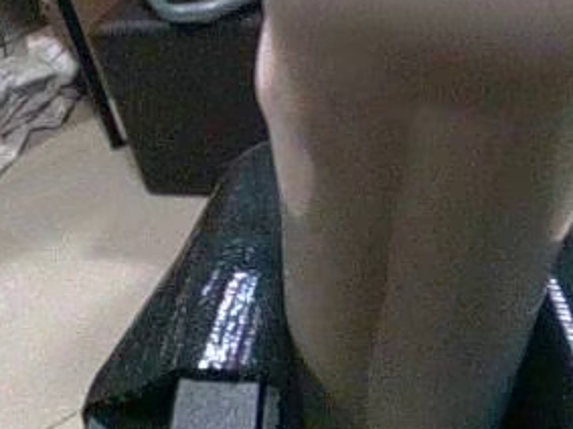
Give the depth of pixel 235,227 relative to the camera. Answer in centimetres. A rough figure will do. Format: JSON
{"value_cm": 7}
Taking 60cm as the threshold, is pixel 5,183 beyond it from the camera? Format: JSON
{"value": true}
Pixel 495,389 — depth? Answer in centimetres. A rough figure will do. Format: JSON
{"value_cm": 6}
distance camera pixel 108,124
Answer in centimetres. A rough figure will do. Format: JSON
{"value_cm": 127}
